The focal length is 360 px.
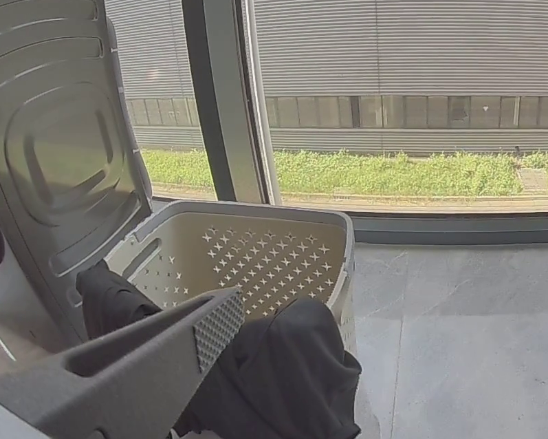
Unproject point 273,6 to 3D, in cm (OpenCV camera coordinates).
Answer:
(-3.1, -55.0, 85.5)

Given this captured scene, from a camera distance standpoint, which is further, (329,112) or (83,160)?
(329,112)

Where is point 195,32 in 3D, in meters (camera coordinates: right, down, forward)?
(-0.215, -0.435, 0.821)

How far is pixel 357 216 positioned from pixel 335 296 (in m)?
0.695

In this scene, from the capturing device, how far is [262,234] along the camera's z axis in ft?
2.298

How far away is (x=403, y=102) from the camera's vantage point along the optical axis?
867mm

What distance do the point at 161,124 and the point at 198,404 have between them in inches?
35.74

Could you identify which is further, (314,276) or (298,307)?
(314,276)

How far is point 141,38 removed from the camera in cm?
105.4

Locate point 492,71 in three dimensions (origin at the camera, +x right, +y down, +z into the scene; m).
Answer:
(0.539, -0.359, 0.727)

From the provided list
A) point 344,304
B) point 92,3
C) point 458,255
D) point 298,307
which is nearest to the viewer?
point 298,307

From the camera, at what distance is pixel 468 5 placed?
0.658 metres

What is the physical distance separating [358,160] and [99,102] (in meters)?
0.690

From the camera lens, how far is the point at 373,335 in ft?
2.646

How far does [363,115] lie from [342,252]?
1.530 feet

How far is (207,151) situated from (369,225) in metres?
0.513

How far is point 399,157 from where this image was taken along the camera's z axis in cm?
96.3

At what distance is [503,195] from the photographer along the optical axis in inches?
35.87

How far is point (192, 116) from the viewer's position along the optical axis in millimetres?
1134

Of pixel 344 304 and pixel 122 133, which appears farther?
pixel 122 133

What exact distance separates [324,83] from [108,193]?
1.999ft

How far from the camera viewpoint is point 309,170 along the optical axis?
1.097 m

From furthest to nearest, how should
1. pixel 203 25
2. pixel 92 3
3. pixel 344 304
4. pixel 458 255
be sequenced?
pixel 458 255
pixel 203 25
pixel 92 3
pixel 344 304
